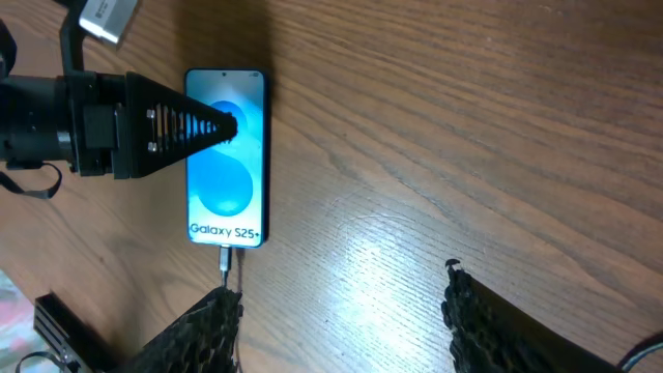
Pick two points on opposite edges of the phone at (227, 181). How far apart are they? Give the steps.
Physical size ≈ 15.6 cm
Edge pixels: (226, 69), (228, 245)
Size in pixels = √((228 - 226)² + (245 - 69)²) = 176 px
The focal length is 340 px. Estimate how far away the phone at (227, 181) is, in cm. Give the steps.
Depth = focal length × physical size / size in pixels = 340 × 15.6 / 176 = 30.1 cm
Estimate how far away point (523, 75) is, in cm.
20.0
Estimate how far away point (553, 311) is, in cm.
20.7
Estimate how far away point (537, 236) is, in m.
0.207
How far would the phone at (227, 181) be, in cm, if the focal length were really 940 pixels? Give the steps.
Depth = focal length × physical size / size in pixels = 940 × 15.6 / 176 = 83.3 cm
